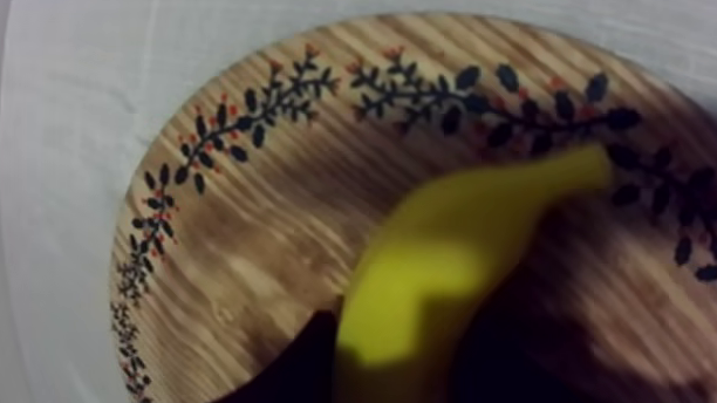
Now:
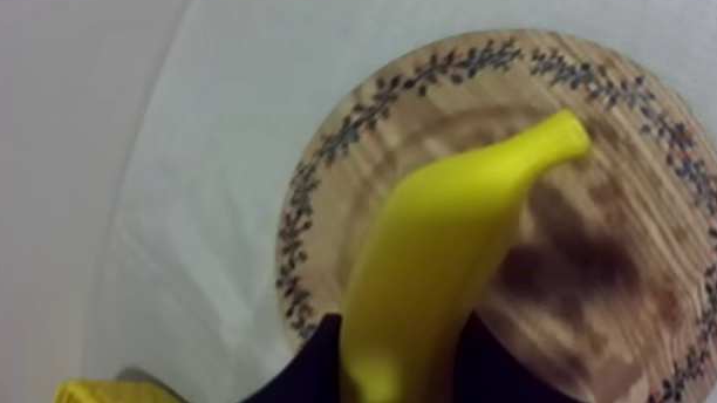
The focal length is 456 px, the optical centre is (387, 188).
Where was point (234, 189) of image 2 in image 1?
[80, 322]
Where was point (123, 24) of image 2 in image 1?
out of view
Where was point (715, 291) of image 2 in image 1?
out of view
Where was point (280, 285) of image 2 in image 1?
out of view
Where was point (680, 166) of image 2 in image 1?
[704, 259]
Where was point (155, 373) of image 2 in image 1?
out of view
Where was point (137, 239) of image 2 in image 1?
[39, 367]
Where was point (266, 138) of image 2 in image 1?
[81, 263]
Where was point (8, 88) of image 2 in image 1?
out of view
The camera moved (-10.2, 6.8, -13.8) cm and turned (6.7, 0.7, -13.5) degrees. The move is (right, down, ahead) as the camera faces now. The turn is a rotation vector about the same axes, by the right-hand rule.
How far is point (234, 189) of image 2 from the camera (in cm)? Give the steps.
Same point in image 1: (80, 322)
Lens distortion: too large to triangulate
Depth ~ 37.4 cm
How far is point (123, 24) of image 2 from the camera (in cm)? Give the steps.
Same point in image 1: out of view, so can't triangulate
Depth ~ 32.4 cm
